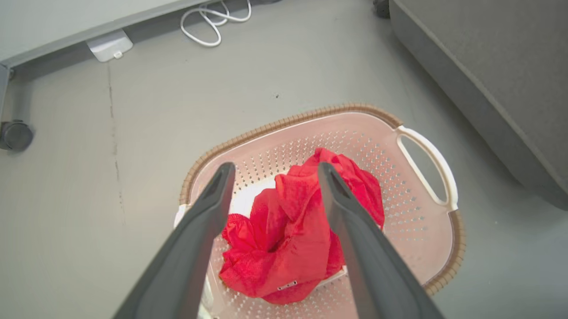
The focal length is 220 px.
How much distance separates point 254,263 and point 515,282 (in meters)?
0.443

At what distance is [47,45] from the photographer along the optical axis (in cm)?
44.9

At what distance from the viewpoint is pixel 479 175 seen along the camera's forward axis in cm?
41.4

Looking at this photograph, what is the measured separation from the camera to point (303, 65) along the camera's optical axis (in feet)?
1.715

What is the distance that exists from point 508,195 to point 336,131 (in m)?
0.376

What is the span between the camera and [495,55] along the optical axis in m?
0.307

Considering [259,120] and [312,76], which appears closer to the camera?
[259,120]

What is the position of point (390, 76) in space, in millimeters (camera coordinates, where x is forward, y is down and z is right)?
(510, -183, 254)

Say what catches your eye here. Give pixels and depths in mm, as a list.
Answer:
- basket (293,120): 284 mm
- clothing (301,222): 215 mm

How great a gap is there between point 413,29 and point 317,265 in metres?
0.485

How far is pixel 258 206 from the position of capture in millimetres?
303

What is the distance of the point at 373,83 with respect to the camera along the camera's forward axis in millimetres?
503

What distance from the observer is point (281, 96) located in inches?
19.19

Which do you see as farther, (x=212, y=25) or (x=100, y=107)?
(x=212, y=25)

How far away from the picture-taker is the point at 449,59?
38.1 cm

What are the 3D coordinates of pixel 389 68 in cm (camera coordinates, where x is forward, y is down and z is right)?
(51.9, -20.5, 25.8)

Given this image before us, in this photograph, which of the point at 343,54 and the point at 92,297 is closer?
the point at 92,297

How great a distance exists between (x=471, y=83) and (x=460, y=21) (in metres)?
0.104
